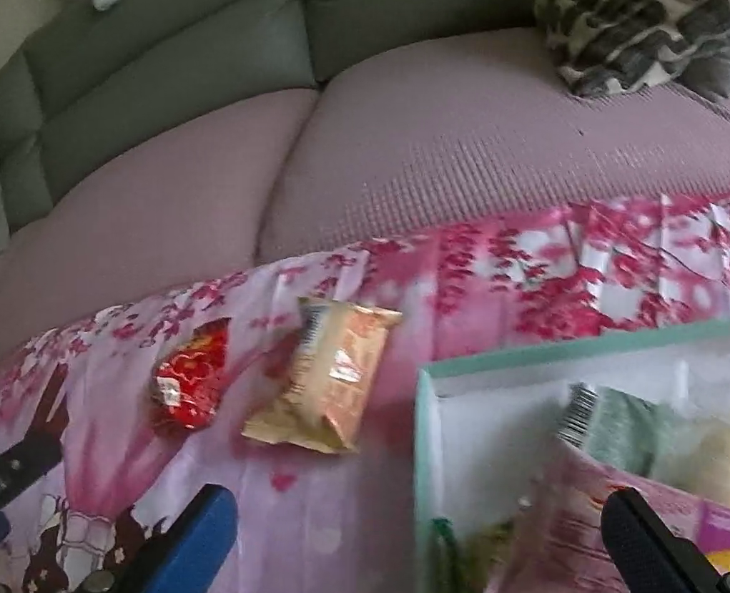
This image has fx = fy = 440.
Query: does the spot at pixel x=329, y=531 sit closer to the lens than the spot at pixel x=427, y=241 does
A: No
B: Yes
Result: B
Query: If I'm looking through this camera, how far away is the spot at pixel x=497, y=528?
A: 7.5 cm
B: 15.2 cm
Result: B
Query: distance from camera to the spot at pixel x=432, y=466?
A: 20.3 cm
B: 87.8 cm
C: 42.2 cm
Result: A
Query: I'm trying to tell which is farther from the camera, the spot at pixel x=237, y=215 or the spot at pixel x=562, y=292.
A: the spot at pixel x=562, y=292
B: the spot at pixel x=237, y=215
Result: B
